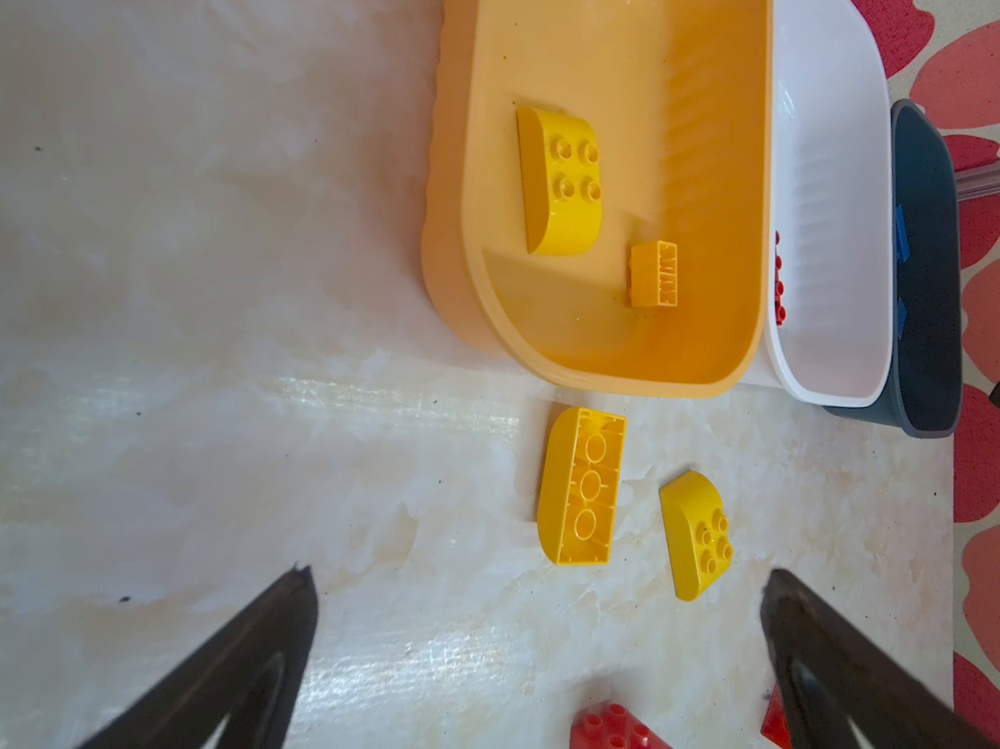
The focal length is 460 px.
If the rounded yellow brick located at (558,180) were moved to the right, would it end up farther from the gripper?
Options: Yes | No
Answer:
Yes
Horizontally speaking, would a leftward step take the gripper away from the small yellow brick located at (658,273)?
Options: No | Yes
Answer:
Yes
